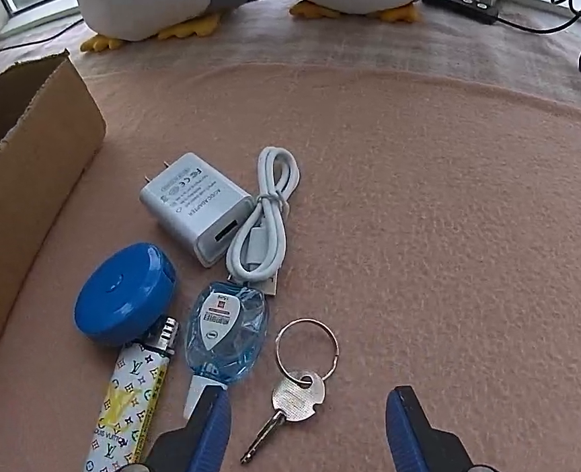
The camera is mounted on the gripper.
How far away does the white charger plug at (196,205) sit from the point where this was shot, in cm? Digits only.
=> 17.7
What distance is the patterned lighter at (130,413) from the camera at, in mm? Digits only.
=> 140
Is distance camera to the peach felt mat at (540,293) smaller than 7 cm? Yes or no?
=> no
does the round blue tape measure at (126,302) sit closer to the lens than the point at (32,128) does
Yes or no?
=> yes
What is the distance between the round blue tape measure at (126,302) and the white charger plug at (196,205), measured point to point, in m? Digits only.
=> 0.051
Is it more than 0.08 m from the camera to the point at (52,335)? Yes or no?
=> yes
